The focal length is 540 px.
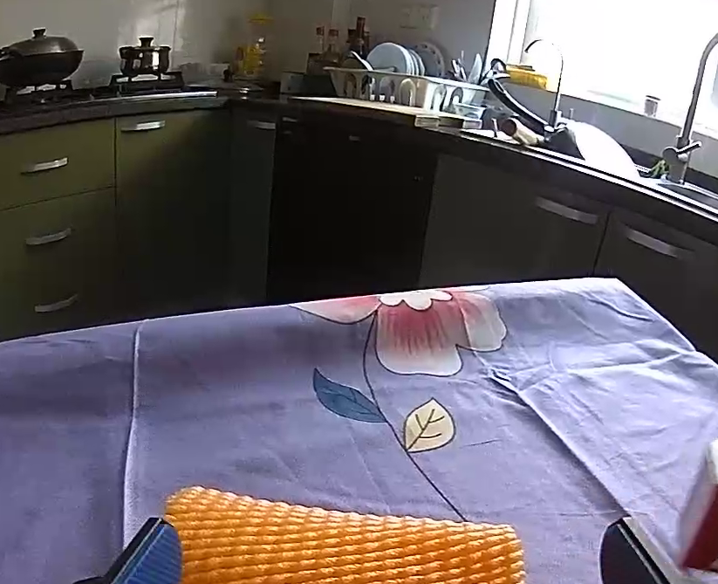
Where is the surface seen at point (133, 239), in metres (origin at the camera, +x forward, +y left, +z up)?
(1.631, 0.725, 0.188)

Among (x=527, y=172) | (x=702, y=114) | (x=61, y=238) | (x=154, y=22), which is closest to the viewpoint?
(x=527, y=172)

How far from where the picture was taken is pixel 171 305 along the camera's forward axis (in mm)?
1792

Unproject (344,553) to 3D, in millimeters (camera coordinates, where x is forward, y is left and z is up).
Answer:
(176, 6, -93)

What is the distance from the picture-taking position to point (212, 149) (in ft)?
5.618

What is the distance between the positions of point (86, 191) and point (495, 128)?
1172 mm

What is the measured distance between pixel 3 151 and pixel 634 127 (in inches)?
69.24

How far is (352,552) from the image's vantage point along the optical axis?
0.579 feet

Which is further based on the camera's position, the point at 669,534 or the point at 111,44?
the point at 111,44

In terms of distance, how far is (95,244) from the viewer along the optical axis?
1.545 m

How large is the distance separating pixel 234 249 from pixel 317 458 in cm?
163.6

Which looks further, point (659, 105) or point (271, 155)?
point (271, 155)

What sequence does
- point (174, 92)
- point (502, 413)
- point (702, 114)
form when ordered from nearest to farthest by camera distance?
point (502, 413) → point (702, 114) → point (174, 92)

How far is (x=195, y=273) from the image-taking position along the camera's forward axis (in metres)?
1.825

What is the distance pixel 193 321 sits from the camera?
340 millimetres

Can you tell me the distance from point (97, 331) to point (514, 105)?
1118mm

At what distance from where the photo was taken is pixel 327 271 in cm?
149.5

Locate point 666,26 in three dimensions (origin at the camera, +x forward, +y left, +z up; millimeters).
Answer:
(1239, -861, 816)

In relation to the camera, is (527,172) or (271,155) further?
(271,155)

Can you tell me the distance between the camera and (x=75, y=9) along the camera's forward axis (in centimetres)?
160.8

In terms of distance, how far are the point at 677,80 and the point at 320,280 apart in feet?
3.916

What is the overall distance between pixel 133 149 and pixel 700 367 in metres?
1.598

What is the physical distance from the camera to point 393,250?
1.292 metres
